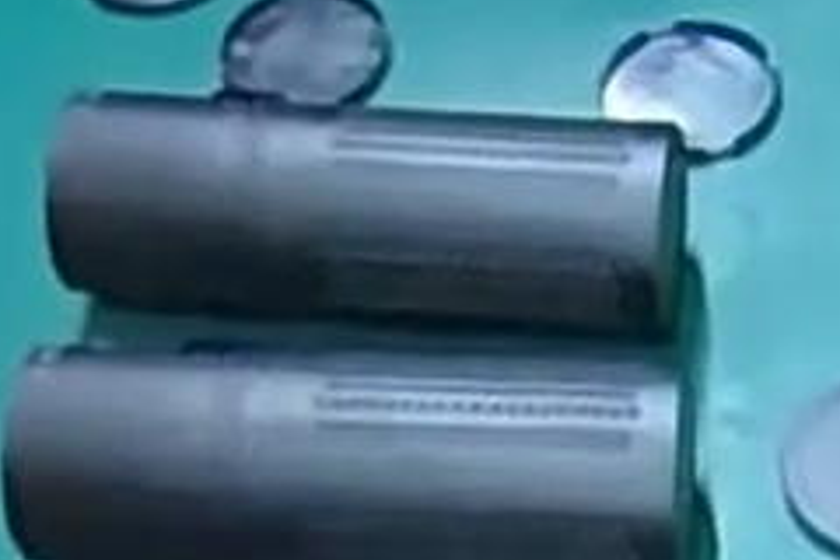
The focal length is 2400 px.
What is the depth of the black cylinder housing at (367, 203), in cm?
64.1
